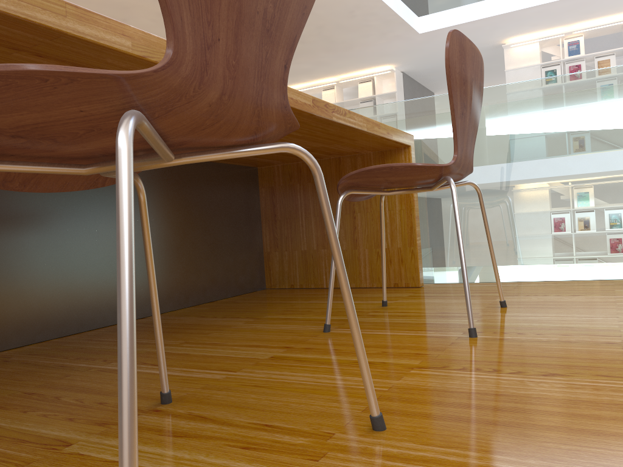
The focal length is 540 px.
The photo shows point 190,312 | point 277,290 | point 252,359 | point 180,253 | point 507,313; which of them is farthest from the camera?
point 277,290

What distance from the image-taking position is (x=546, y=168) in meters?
2.03

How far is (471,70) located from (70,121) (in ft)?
3.57

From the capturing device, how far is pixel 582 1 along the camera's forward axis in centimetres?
644

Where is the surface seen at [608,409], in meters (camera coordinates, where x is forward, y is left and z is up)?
(0.70, -0.38, -0.23)

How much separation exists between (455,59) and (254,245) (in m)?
1.39

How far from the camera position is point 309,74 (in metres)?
8.69

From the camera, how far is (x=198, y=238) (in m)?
2.08

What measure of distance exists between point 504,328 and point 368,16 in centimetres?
609

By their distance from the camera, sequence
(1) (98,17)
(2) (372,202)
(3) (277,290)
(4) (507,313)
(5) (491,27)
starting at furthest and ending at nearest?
(5) (491,27) > (3) (277,290) > (2) (372,202) > (4) (507,313) > (1) (98,17)

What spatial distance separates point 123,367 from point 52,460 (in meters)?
0.41

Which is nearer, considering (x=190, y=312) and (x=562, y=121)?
(x=190, y=312)

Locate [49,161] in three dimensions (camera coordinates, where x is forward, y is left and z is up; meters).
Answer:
(0.61, 0.30, 0.08)

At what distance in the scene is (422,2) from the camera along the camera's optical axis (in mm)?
7234

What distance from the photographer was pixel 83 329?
160 centimetres

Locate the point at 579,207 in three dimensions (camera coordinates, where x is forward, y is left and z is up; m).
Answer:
(1.99, -0.99, 0.10)

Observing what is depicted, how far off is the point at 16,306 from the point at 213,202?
2.95 feet

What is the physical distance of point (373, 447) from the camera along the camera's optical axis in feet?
2.06

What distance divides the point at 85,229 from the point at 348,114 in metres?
0.86

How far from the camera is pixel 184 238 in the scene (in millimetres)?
2009

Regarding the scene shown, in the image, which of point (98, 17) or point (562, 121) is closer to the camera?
point (98, 17)

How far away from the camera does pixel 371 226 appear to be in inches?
87.1

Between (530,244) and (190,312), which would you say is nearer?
(190,312)
